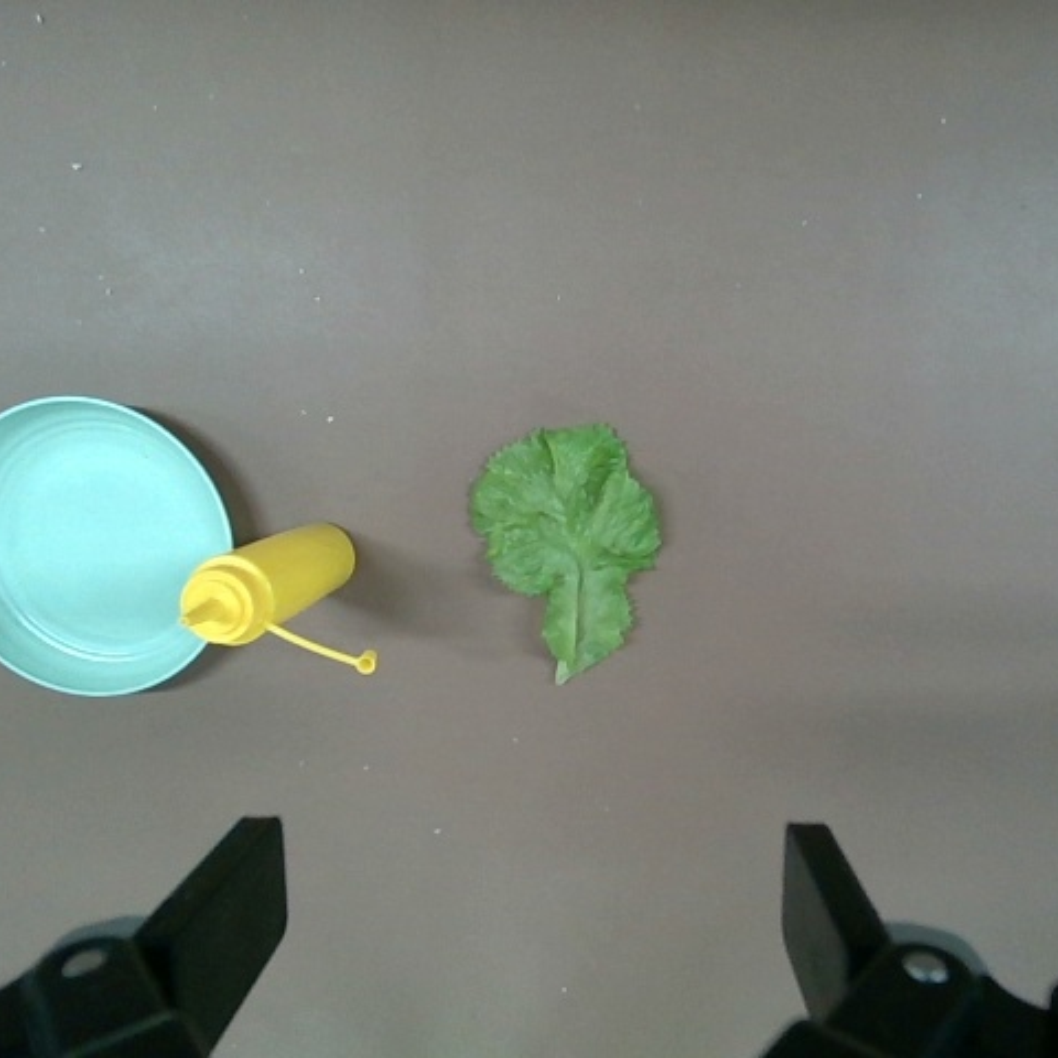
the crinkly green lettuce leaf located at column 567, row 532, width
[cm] 11.0 cm
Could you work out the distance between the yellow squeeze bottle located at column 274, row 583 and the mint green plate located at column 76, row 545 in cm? 21.4 cm
